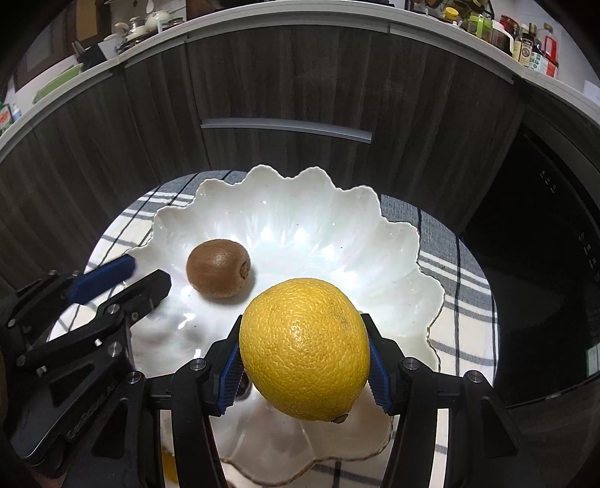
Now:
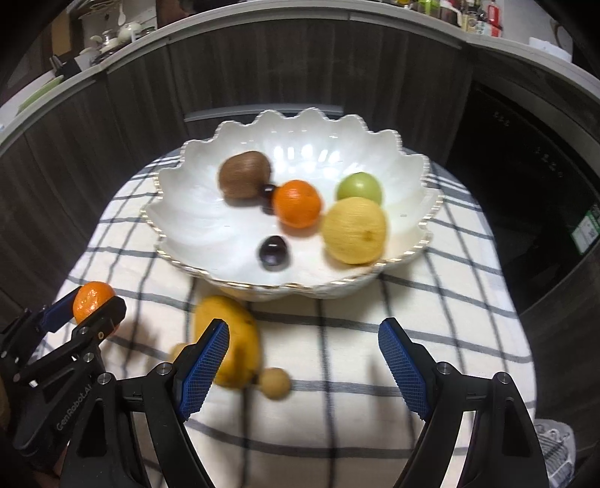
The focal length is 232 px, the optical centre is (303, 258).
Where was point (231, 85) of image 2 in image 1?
[250, 95]
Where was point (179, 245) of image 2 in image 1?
[140, 359]
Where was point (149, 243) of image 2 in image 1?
hidden
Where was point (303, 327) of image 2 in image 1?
hidden
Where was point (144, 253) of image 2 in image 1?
hidden
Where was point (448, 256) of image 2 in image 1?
hidden
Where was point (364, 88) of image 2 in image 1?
[399, 114]
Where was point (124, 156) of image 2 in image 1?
[140, 153]
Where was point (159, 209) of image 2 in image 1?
hidden
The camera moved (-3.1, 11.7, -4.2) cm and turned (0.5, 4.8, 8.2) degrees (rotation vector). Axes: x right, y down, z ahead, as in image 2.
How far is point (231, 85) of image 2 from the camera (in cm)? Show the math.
Match in image 1: (250, 95)
Lens distortion: too large to triangulate
Depth by eye ~ 58.1 cm
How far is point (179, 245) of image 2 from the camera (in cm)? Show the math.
Match in image 1: (140, 359)
Lens distortion: too large to triangulate
Depth by eye ~ 17.5 cm
